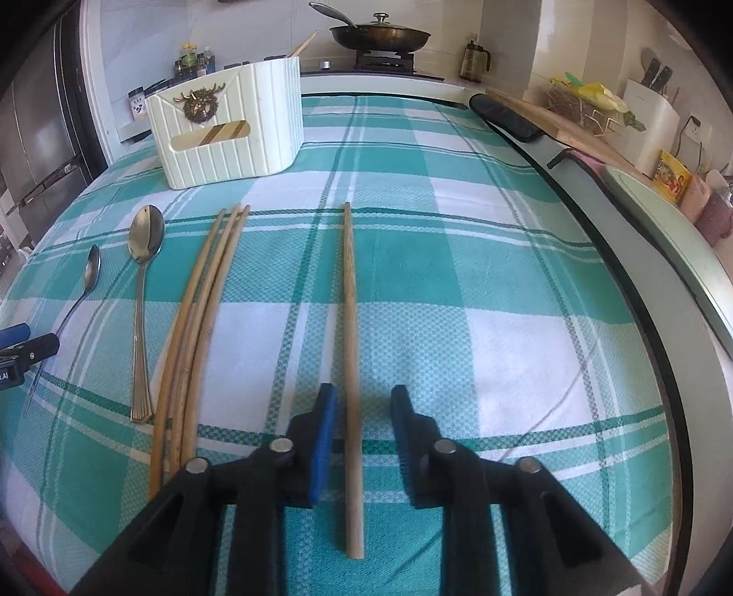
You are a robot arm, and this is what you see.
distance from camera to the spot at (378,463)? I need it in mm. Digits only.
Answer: 109
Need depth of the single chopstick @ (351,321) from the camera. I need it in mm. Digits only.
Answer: 150
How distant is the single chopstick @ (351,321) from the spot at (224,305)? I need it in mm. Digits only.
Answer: 78
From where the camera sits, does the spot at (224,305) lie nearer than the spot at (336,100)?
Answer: Yep
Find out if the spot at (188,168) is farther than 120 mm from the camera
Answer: Yep
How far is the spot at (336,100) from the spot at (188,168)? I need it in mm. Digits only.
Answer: 425
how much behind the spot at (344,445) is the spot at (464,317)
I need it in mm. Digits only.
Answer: 40
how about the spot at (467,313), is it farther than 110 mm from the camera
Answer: Yep
